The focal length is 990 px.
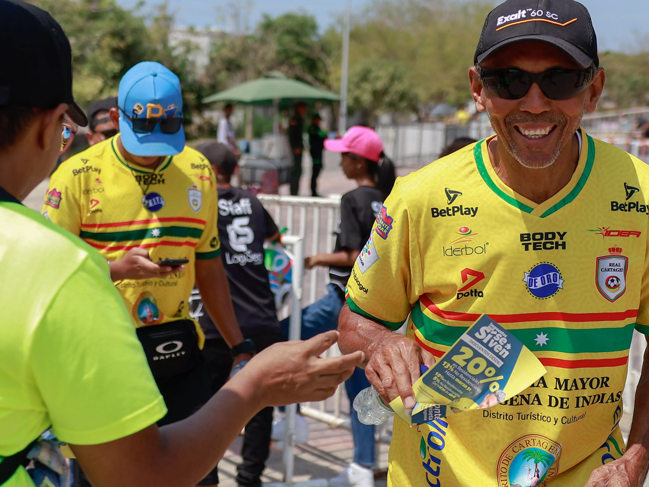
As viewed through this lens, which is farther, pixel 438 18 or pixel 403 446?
pixel 438 18

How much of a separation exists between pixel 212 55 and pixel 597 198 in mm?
45770

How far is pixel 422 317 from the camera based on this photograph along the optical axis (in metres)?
2.58

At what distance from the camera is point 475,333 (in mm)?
2240

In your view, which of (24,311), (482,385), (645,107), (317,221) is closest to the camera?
(24,311)

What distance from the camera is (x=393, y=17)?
6509 centimetres

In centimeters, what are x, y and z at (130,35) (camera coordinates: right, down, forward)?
(-726, -781, 3670)

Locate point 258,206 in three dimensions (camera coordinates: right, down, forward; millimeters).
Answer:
(-374, -213, 5605)

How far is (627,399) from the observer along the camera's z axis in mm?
6709

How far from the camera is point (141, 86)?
4118 mm

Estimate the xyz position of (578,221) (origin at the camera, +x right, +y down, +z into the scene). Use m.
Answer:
(0.63, -0.05, 2.50)

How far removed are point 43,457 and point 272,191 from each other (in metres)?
18.9

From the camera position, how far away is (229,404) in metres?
1.80

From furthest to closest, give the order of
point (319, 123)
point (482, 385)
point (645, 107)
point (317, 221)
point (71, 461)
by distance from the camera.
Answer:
point (645, 107), point (319, 123), point (317, 221), point (71, 461), point (482, 385)

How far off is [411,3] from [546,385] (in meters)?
64.7

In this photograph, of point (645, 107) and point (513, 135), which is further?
point (645, 107)

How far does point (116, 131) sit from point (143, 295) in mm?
1477

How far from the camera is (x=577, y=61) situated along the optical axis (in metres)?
2.41

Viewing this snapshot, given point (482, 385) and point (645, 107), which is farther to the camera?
point (645, 107)

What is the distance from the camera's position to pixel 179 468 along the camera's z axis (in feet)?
5.47

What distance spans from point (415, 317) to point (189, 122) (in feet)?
121

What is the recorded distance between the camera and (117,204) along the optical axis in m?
4.00

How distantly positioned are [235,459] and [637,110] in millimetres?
41285
